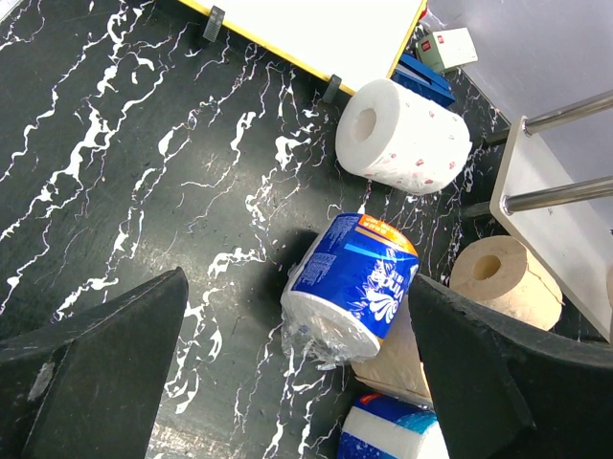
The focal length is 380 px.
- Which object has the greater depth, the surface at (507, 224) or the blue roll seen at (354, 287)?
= surface at (507, 224)
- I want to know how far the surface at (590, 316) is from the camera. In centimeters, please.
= 65.0
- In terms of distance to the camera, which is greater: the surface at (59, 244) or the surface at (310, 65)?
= surface at (310, 65)
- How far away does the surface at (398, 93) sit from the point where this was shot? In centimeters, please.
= 38.3
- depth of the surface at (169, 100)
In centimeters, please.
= 35.7
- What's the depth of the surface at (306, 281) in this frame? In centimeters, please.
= 33.9
